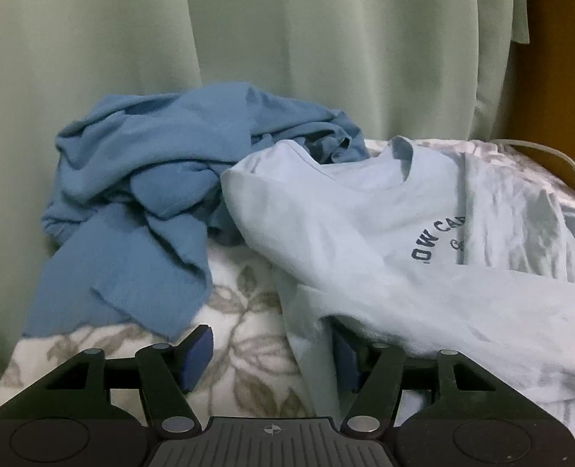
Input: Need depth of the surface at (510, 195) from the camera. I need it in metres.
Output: 0.250 m
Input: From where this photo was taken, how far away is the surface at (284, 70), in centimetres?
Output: 36.1 cm
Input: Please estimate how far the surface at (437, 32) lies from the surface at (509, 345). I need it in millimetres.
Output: 415 mm
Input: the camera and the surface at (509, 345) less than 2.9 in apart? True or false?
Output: false
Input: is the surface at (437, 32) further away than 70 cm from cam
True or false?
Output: false
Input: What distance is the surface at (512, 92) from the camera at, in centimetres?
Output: 40.1 cm
